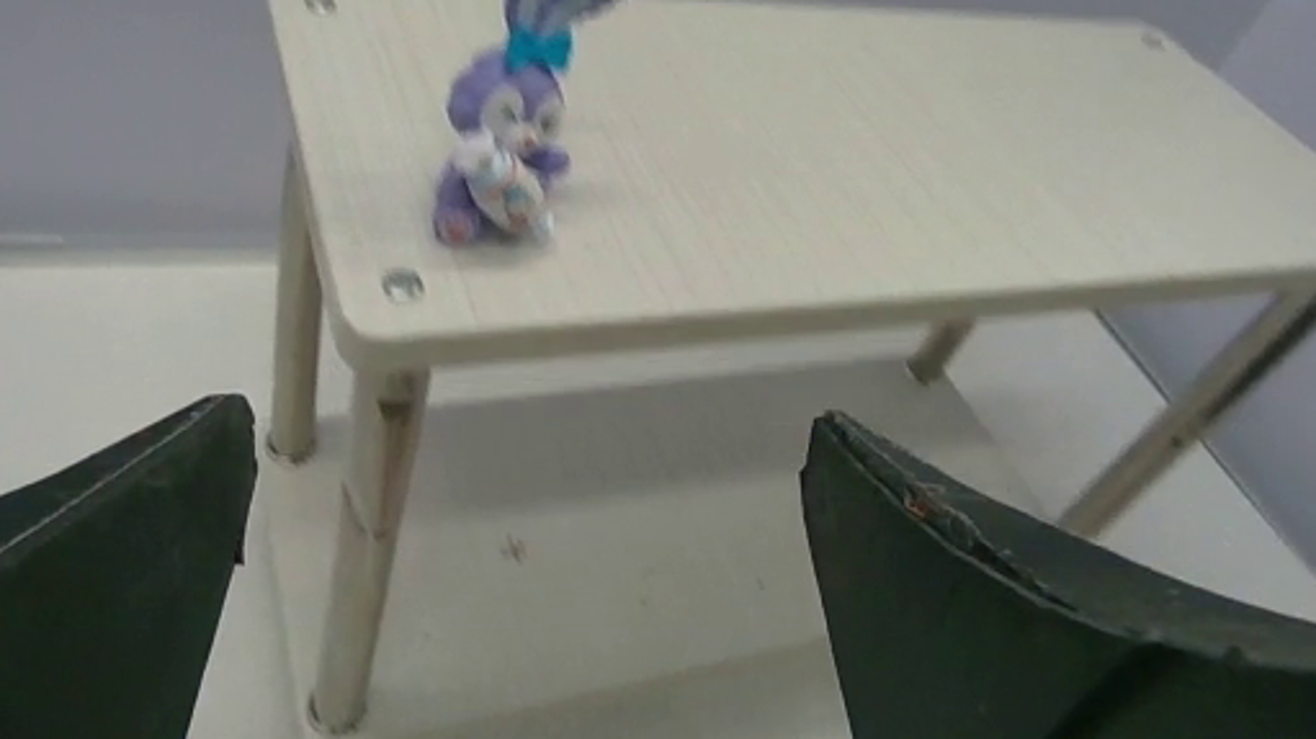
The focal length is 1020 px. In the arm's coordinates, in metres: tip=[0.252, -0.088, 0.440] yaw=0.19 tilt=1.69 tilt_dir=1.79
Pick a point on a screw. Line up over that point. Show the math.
Screw: pixel (400, 284)
Where the gripper would land: (436, 699)
Offset right in the picture ~ -0.023 m
Offset up in the picture ~ 0.120 m
Picture right, in the arm's axes = (cos(yaw), sin(yaw)) = (cos(0.19), sin(0.19)) = (0.982, 0.189)
Picture up, in the arm's axes = (-sin(yaw), cos(yaw)) = (-0.189, 0.982)
Move = offset right * picture right + offset up * picture up = -0.023 * (0.982, 0.189) + 0.120 * (-0.189, 0.982) = (-0.045, 0.113) m
Goal = tip + move = (0.252, -0.088) + (-0.045, 0.113) = (0.207, 0.025) m
Length of the move = sqrt((-0.045)**2 + 0.113**2) = 0.122 m
Lined up already (within 0.02 m)? 0.122 >= 0.02, so no
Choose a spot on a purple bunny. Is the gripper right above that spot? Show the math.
Purple bunny: pixel (503, 99)
Where the gripper would land: (436, 699)
Offset right in the picture ~ -0.003 m
Offset up in the picture ~ 0.153 m
Picture right, in the arm's axes = (cos(yaw), sin(yaw)) = (cos(0.19), sin(0.19)) = (0.982, 0.189)
Picture up, in the arm's axes = (-sin(yaw), cos(yaw)) = (-0.189, 0.982)
Move = offset right * picture right + offset up * picture up = -0.003 * (0.982, 0.189) + 0.153 * (-0.189, 0.982) = (-0.032, 0.150) m
Goal = tip + move = (0.252, -0.088) + (-0.032, 0.150) = (0.220, 0.062) m
Length of the move = sqrt((-0.032)**2 + 0.150**2) = 0.153 m
Lined up (within 0.02 m)? 0.153 >= 0.02, so no
